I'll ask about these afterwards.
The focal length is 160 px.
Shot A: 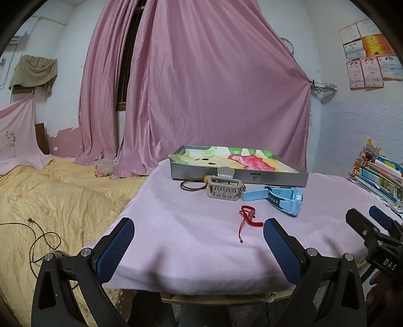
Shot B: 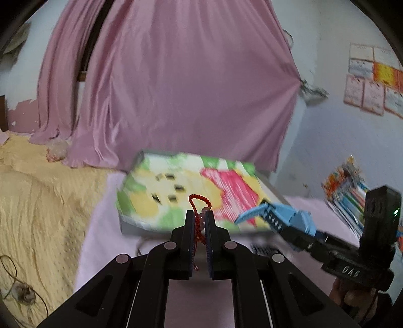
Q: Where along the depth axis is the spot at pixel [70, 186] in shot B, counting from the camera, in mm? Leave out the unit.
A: 535
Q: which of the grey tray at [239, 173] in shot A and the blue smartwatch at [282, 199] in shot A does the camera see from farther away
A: grey tray
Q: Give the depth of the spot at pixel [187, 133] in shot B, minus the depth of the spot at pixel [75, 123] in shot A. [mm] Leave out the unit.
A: -299
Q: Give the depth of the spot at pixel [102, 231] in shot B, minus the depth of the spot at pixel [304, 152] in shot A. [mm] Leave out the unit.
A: -983
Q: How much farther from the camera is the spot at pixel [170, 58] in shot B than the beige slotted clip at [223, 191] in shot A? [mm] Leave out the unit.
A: 486
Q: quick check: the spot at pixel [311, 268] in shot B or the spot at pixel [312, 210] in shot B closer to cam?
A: spot at pixel [311, 268] in shot B
